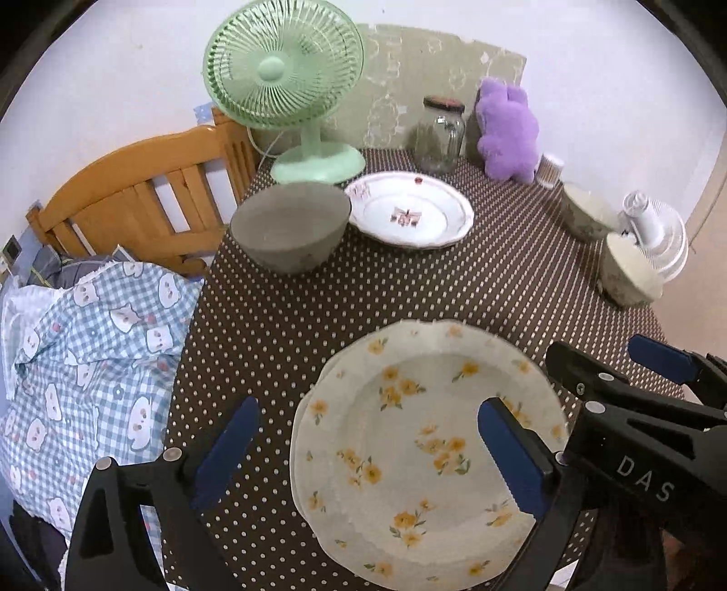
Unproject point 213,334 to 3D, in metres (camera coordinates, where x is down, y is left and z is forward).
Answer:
(0.018, 0.158, 0.258)

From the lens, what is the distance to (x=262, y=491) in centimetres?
18.0

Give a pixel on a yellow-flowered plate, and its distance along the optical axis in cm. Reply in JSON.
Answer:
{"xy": [409, 455], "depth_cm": 19.4}

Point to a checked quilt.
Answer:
(91, 355)

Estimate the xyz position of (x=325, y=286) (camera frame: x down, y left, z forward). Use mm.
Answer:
(-32, 44, 296)

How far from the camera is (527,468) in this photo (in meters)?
0.07

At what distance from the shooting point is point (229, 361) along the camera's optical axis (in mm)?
243

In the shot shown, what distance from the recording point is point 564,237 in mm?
376

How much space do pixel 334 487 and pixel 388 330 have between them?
126 mm

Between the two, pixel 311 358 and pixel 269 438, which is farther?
pixel 311 358

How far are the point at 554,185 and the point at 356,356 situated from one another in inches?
23.56

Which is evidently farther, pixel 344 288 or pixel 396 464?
pixel 344 288

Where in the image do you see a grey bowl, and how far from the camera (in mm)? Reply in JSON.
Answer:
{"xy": [291, 232], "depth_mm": 304}

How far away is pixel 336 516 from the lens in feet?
0.49

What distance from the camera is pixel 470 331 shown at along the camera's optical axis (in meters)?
0.22

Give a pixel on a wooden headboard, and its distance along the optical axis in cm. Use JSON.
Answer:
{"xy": [150, 191], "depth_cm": 49.2}

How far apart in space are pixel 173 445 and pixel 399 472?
0.20 metres

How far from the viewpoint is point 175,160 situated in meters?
0.44

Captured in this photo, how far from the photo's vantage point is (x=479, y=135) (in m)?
0.49

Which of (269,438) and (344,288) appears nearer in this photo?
(269,438)

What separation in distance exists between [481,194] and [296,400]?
1.424ft
